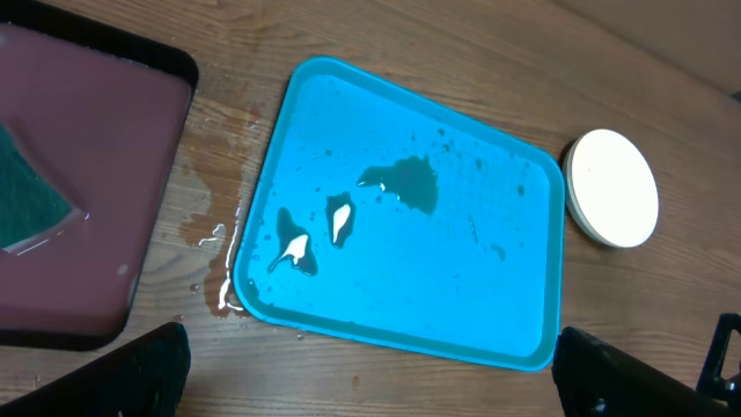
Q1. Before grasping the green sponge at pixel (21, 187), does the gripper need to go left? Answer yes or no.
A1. yes

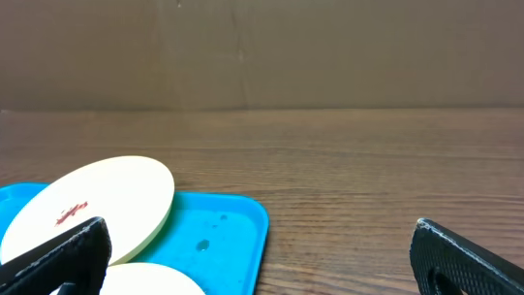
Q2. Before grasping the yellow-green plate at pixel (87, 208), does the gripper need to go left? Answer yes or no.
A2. yes

